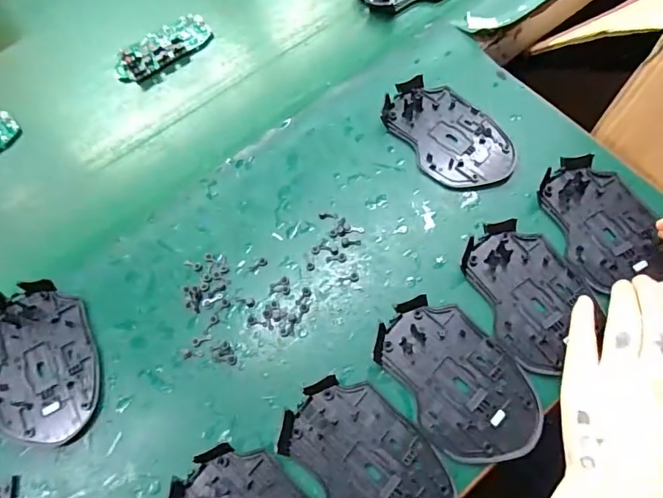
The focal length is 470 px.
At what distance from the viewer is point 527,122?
375 mm

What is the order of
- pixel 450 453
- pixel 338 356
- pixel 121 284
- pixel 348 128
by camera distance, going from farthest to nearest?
pixel 348 128, pixel 121 284, pixel 338 356, pixel 450 453

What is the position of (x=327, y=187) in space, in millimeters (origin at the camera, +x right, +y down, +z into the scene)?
(-3, -50, 375)

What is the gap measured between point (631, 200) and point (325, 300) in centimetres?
24.3

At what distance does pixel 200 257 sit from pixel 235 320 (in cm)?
5.9

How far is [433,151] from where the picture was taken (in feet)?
1.23

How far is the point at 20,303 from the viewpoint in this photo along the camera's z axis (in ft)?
1.17

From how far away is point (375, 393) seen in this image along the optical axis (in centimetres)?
30.9

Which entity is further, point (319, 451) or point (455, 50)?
point (455, 50)

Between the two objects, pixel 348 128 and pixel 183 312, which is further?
pixel 348 128

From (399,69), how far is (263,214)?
7.21 inches

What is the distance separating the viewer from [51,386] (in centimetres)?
33.1

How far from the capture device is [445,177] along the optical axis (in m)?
0.36

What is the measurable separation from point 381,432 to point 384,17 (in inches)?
14.86

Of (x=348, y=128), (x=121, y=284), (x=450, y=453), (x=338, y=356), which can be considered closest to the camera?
(x=450, y=453)

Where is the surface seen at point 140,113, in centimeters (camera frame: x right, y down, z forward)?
(-17.7, -12.6, 44.3)

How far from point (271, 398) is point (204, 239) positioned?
5.27 inches

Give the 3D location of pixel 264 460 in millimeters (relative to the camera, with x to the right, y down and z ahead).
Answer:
(-43, 135, 301)

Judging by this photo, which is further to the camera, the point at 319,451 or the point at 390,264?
the point at 390,264

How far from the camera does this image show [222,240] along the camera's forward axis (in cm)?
36.7

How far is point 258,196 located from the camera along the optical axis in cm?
37.9

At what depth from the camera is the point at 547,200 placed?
347 mm

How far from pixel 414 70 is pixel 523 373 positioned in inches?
10.77
